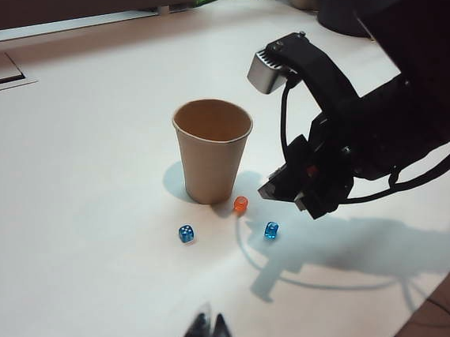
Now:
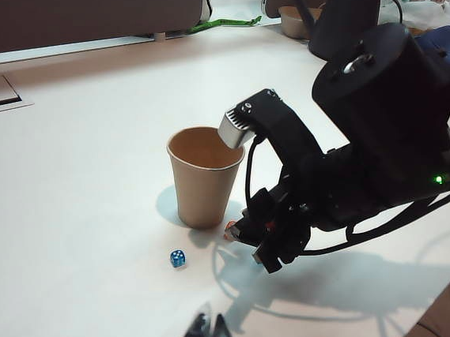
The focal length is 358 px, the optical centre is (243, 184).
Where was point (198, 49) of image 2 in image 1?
[202, 22]
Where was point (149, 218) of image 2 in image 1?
[156, 194]
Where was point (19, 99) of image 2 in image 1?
[22, 76]
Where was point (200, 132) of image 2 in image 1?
[206, 105]
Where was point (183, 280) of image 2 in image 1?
[193, 255]
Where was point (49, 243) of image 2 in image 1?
[57, 220]
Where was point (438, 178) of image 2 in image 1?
moved
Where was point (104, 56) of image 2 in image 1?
[107, 31]
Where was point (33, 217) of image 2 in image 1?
[40, 194]
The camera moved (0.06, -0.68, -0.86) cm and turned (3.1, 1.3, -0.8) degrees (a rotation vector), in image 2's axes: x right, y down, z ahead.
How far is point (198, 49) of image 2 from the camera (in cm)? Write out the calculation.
Match in image 1: (202, 22)
Lens distortion: small
Without the rotation = (202, 22) rotated by (-3.1, -1.3, 0.8) degrees = (197, 44)
Shift in y = 44 − 49 = -5 px, too small to triangulate
Depth ≈ 76.7 cm
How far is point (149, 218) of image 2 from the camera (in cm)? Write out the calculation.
Match in image 1: (156, 194)
Lens distortion: small
Without the rotation = (156, 194) rotated by (-3.1, -1.3, 0.8) degrees = (147, 212)
Shift in y = 212 − 218 = -6 px, too small to triangulate
Depth ≈ 39.3 cm
